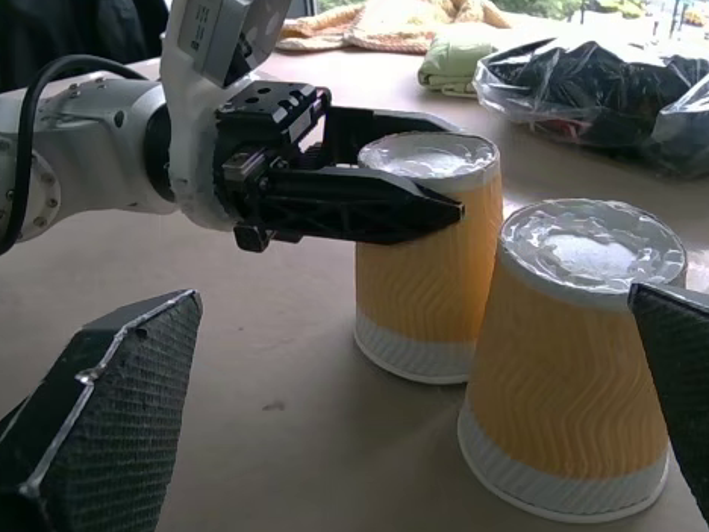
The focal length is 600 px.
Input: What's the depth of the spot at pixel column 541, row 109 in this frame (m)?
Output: 0.412 meters
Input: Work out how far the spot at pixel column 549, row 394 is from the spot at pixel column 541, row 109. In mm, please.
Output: 282 millimeters
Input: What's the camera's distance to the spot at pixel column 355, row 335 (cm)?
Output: 27.0 centimeters
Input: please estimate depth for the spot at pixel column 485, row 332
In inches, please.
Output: 7.9 inches
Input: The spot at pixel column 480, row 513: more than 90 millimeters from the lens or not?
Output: yes
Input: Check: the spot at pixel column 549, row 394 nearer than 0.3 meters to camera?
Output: yes
